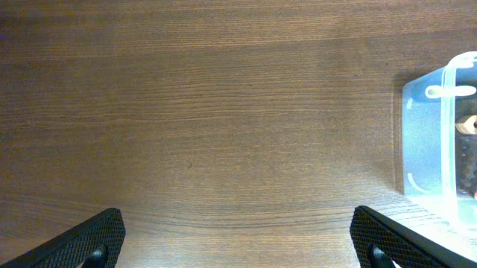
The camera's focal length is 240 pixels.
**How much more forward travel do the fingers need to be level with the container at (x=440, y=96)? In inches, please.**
6.7

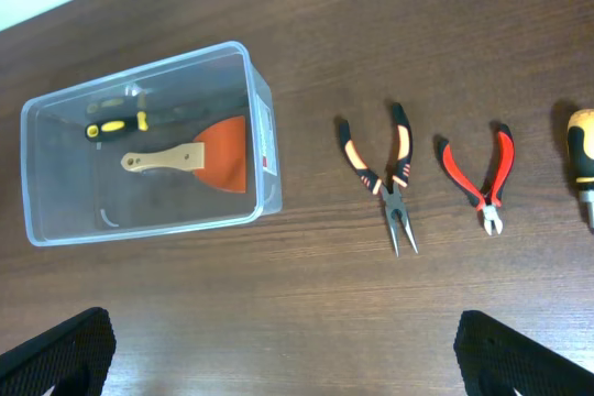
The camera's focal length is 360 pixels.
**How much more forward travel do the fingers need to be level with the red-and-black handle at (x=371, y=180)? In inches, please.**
11.6

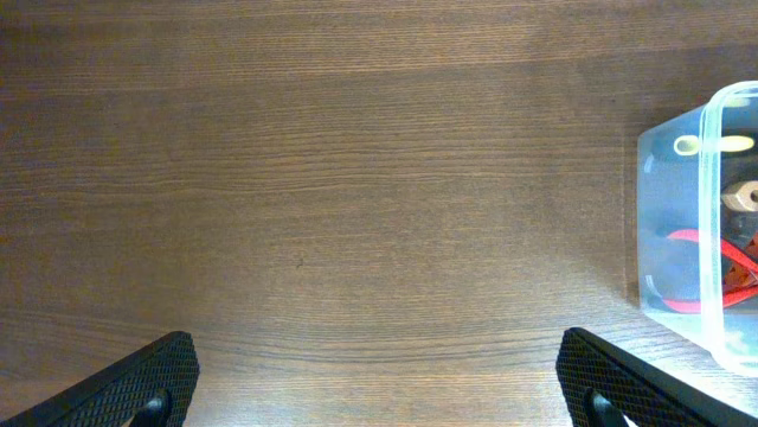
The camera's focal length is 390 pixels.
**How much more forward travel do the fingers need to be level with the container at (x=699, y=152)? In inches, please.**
6.4

